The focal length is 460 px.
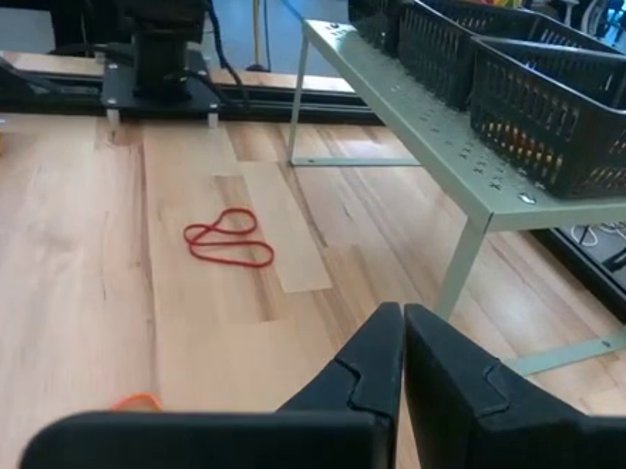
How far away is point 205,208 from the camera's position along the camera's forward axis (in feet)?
1.439

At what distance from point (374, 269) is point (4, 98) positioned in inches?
16.86

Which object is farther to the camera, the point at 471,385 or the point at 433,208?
the point at 433,208

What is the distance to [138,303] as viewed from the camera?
33.6 centimetres

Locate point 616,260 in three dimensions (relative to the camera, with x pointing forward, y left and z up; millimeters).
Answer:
(1905, -1357, -117)

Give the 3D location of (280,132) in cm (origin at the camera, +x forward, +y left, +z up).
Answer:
(59.2, 3.8, 12.8)

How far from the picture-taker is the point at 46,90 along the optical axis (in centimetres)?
53.0

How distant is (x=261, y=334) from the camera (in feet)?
1.076

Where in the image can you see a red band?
(229, 239)

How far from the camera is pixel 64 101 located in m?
0.536

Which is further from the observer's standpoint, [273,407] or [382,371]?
[273,407]

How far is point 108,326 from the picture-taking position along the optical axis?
31.8 centimetres

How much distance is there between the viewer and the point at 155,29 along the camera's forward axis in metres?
0.514

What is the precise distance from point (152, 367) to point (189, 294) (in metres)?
0.066

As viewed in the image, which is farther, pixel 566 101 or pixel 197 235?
pixel 197 235

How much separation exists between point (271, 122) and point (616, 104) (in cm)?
40.9

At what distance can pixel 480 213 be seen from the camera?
0.713 feet

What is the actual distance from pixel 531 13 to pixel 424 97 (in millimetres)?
160
